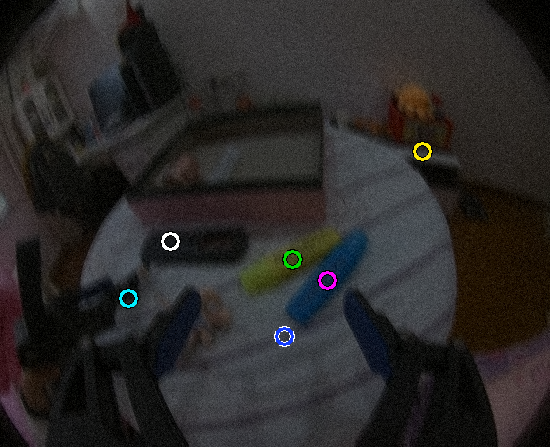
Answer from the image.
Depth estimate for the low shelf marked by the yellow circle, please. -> 764 mm.
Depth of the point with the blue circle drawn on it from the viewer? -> 159 mm.
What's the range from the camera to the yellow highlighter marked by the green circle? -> 191 mm.
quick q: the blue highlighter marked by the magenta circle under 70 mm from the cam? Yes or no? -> No.
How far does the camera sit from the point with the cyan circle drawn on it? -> 191 mm.
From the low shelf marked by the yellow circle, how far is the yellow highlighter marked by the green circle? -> 1004 mm.
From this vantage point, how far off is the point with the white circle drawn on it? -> 242 mm.
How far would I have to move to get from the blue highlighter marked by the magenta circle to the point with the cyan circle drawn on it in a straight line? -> 210 mm.
